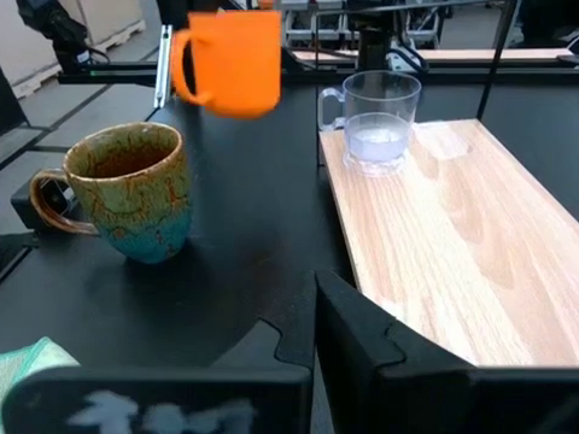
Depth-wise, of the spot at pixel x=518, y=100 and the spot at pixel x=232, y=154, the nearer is the spot at pixel x=232, y=154.
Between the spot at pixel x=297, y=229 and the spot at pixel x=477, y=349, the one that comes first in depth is the spot at pixel x=477, y=349.
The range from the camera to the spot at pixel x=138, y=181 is 30 cm.
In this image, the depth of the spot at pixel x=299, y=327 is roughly 7 cm.
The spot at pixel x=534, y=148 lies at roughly 50 cm from the camera.
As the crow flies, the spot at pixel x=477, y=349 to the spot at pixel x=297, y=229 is 20 cm.
